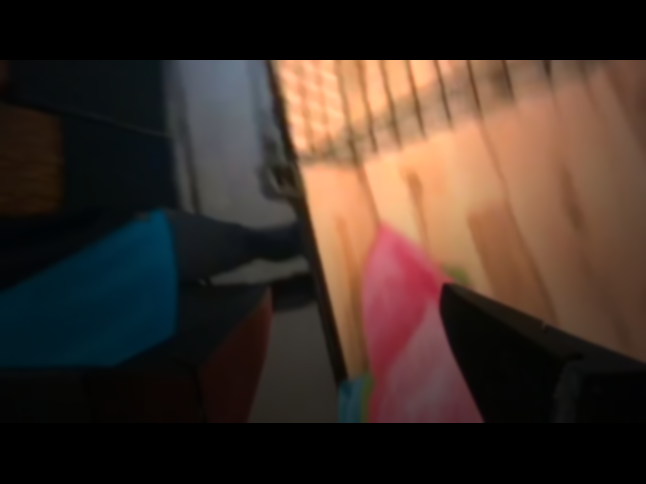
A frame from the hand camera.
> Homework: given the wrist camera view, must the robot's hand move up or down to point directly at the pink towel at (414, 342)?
down
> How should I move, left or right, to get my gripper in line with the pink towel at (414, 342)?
right
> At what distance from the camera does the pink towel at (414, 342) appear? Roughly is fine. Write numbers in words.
three hundred one millimetres
